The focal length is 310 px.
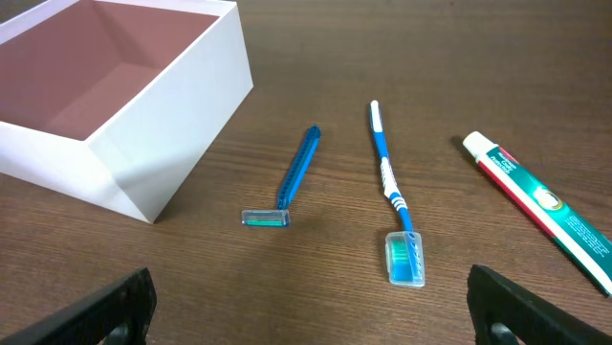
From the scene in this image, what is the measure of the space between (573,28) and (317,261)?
465mm

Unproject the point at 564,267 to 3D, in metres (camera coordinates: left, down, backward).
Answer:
(-0.178, 0.066, -0.209)

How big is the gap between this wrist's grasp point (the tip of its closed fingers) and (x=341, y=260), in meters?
0.13

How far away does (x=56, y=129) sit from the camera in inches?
12.74

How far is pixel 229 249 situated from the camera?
231 mm

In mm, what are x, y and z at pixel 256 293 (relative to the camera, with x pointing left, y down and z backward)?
(31, 83, -209)

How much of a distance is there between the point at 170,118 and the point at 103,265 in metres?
0.12

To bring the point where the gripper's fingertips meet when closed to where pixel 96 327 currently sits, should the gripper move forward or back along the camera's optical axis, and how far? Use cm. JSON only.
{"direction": "back", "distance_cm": 2.4}

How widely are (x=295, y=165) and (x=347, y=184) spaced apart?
49mm

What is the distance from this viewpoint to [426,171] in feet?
0.88

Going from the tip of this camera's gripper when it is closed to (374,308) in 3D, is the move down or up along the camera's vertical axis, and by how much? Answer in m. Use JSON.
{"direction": "down", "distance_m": 0.053}

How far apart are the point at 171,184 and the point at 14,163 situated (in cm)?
13.2

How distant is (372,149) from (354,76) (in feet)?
0.39

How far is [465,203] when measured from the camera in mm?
245

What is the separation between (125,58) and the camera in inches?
15.66

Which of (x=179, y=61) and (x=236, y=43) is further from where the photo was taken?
(x=236, y=43)

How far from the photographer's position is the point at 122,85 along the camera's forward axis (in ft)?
1.22

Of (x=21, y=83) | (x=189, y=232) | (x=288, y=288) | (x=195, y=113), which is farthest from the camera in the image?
(x=21, y=83)

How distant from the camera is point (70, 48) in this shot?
1.101ft

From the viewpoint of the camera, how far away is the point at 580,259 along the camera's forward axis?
20.3 centimetres

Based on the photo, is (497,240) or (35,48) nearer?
(497,240)

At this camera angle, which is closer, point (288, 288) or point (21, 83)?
point (288, 288)

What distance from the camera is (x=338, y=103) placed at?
1.090ft

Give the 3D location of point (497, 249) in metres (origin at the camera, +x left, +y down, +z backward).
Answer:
(-0.139, 0.056, -0.220)

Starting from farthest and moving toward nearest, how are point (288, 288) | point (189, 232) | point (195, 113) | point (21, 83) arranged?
point (21, 83), point (195, 113), point (189, 232), point (288, 288)

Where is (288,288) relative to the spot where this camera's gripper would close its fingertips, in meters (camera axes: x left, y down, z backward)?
(0.010, 0.045, -0.116)

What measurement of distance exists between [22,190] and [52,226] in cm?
6.1
